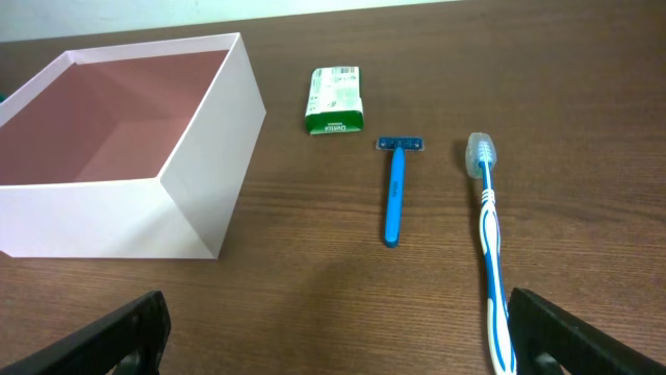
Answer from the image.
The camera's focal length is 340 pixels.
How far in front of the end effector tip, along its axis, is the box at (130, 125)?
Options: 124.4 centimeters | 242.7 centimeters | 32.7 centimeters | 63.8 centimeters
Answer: 32.7 centimeters
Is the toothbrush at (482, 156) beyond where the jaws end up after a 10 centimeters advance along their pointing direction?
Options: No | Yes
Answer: Yes
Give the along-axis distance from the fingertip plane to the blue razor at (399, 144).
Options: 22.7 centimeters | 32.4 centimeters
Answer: 22.7 centimeters
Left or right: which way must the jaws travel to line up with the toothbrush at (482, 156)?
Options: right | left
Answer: right
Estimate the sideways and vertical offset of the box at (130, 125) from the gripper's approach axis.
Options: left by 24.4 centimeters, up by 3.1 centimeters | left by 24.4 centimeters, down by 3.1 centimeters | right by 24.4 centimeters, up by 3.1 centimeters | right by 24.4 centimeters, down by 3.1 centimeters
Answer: left by 24.4 centimeters, down by 3.1 centimeters
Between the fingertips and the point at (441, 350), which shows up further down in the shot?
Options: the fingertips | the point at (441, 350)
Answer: the point at (441, 350)
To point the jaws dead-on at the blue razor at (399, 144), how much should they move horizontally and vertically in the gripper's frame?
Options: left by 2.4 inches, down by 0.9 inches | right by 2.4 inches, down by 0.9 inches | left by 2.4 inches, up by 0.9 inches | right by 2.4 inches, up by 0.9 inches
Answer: right by 2.4 inches, down by 0.9 inches
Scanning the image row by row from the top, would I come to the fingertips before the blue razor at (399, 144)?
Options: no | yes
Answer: no
